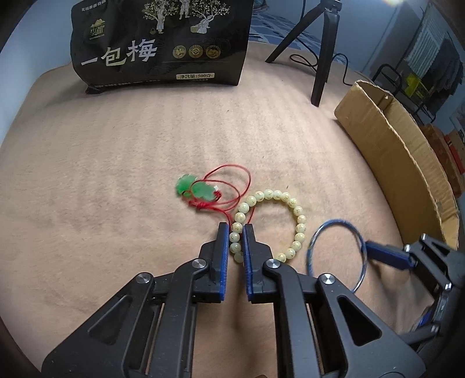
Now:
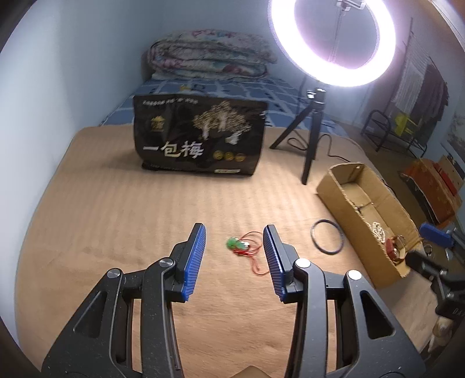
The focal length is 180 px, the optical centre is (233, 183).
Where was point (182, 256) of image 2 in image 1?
on the gripper
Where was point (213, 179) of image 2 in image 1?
[173, 89]
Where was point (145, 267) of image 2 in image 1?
[55, 232]
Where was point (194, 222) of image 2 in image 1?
[127, 152]
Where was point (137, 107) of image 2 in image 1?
[75, 17]
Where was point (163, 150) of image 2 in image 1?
[104, 59]
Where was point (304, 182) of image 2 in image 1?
[315, 103]
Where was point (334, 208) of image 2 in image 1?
[363, 141]
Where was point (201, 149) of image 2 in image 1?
[154, 47]
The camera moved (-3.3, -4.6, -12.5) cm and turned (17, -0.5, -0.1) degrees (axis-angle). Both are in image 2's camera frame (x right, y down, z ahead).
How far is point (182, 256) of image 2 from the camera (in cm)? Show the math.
In image 1: it moves with the camera, so can't triangulate
Estimated depth ~ 8.2 cm
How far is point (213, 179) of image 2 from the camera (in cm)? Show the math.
In image 1: (173, 89)
Lens distortion: too large to triangulate
Estimated depth ~ 33.6 cm
